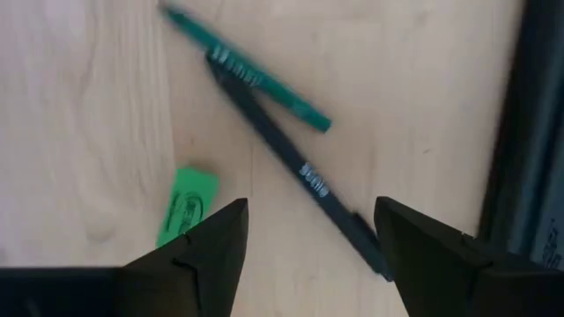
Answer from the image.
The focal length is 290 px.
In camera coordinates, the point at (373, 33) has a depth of 129 millimetres.
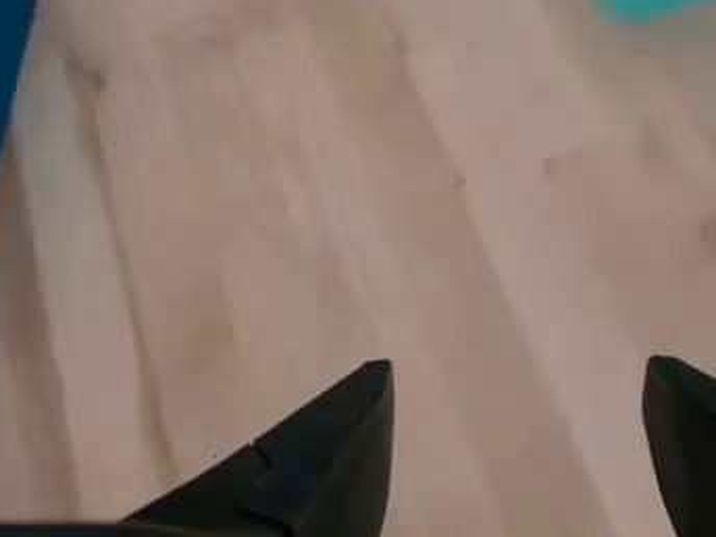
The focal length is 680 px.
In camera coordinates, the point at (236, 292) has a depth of 373 millimetres.
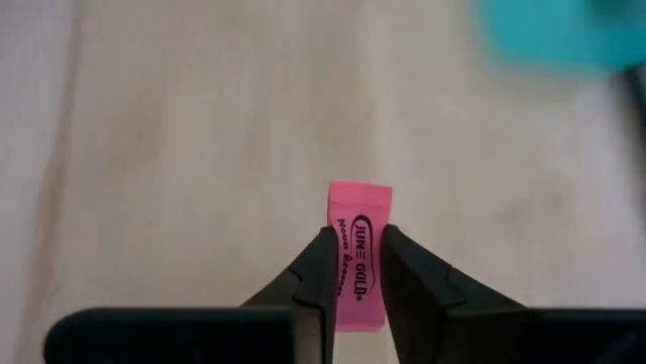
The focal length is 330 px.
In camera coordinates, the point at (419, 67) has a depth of 266 millimetres.
